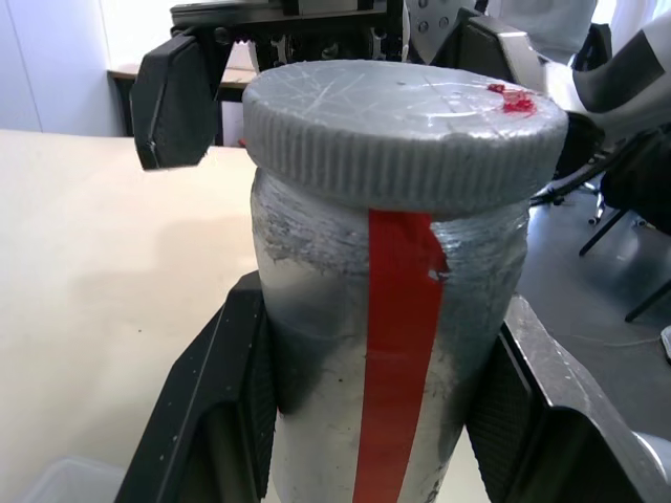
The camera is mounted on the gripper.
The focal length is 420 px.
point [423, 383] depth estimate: 6.4 centimeters
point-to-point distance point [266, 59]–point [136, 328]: 21.8 centimeters
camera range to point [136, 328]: 28.0 centimeters
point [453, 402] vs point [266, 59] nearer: Point [453, 402]
